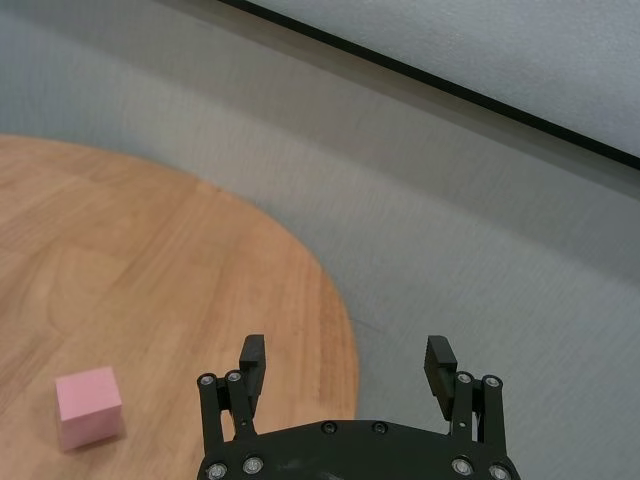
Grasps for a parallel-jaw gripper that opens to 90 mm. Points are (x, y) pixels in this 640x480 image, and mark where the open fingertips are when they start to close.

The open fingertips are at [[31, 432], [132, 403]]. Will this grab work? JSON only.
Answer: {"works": true}

